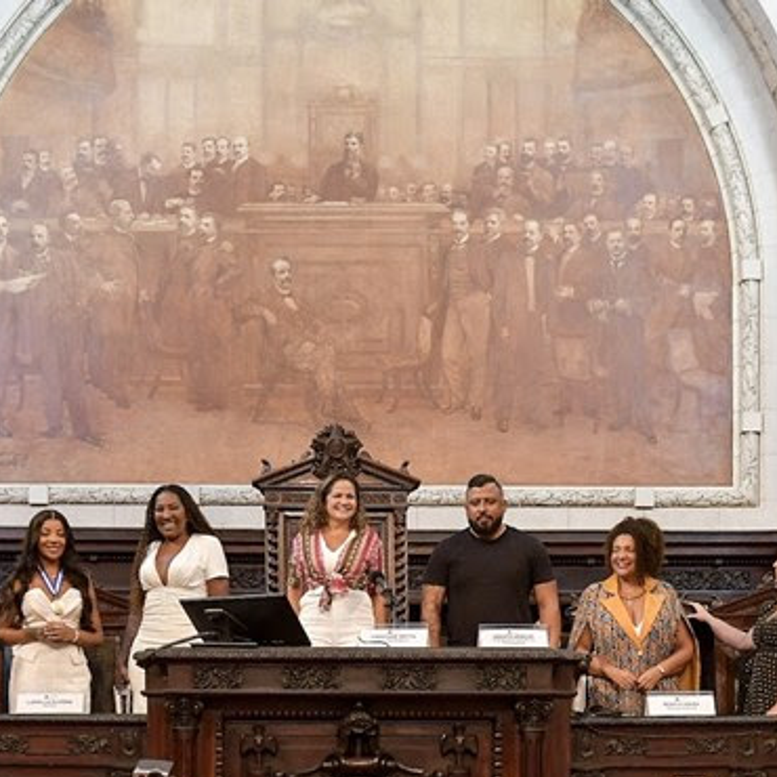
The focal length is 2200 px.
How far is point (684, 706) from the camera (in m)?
9.086
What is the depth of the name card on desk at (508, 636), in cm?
832.8
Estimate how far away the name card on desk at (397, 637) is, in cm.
839.1
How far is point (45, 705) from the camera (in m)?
9.273
